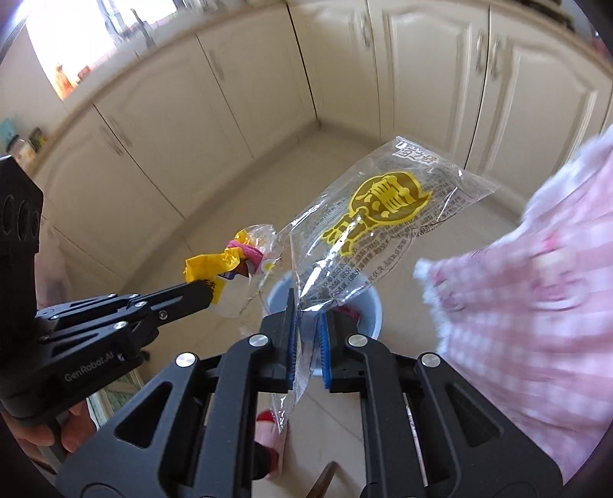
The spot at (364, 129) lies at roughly 1016 mm from the camera.
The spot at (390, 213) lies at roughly 101 mm from the camera.
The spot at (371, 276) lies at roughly 95 mm from the camera.
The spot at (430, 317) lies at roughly 617 mm from the camera.
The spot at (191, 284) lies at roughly 110 mm from the camera.
